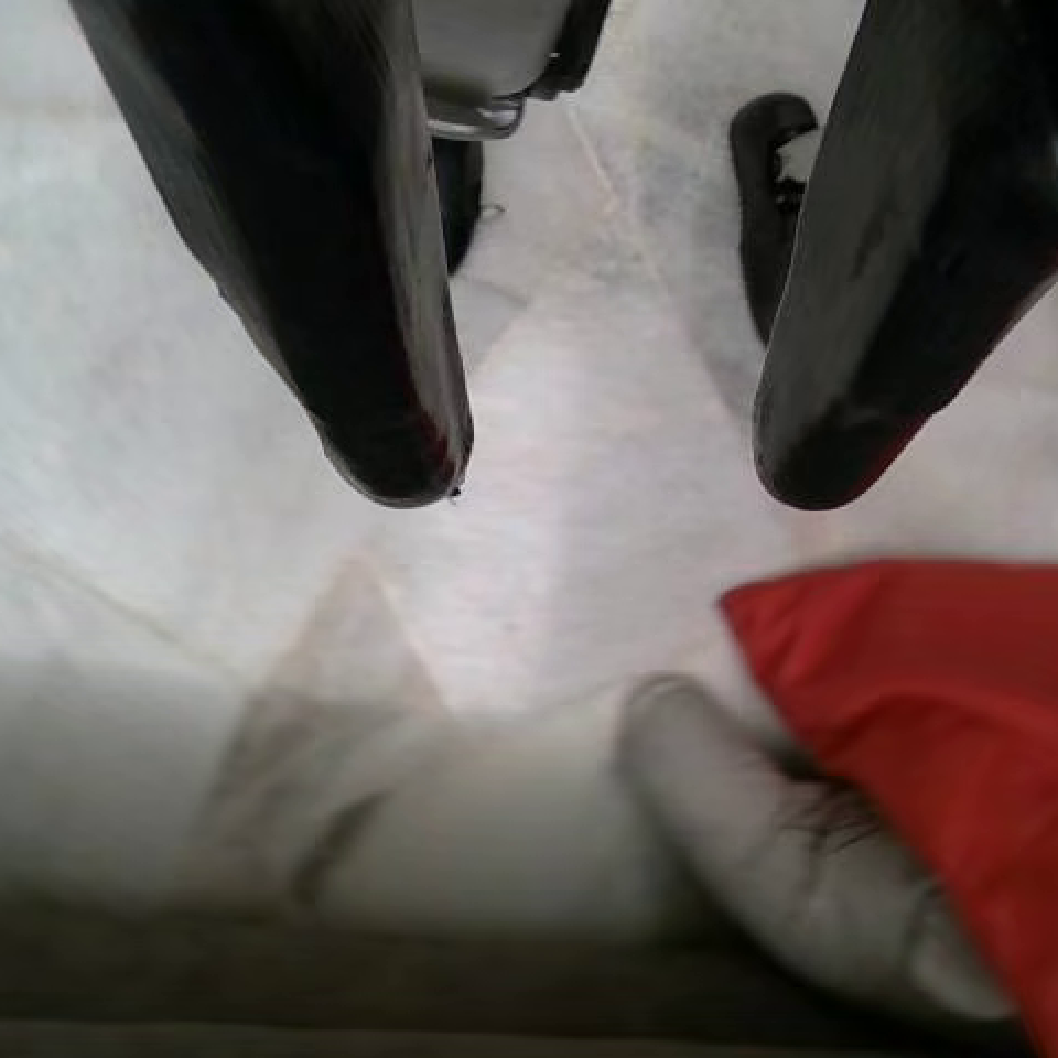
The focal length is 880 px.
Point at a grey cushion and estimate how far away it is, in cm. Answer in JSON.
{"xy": [776, 849], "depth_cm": 56.9}
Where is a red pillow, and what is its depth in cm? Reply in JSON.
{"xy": [1017, 772], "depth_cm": 47.1}
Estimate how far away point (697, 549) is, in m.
0.667
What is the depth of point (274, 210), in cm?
5.7
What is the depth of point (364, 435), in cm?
7.8
